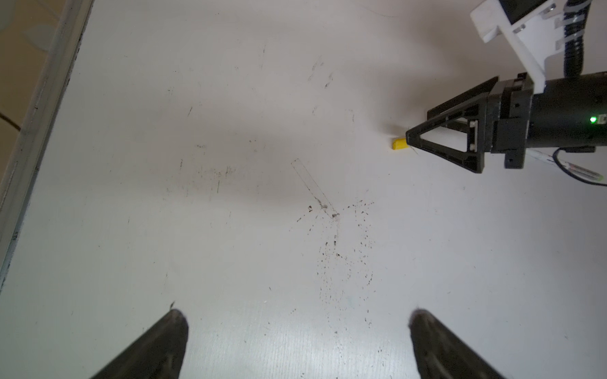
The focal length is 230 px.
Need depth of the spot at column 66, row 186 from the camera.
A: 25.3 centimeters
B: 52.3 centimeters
A
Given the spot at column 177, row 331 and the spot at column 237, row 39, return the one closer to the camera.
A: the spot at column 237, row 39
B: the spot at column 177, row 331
B
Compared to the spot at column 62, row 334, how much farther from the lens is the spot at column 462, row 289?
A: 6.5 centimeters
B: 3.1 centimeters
A
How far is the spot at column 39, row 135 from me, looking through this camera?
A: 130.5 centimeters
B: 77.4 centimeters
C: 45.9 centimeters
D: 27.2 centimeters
D
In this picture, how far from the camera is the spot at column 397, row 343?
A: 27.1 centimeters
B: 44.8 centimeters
A
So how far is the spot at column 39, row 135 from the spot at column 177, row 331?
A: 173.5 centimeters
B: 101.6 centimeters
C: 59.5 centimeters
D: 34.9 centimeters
D
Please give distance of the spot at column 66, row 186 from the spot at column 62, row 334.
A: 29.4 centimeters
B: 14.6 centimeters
B
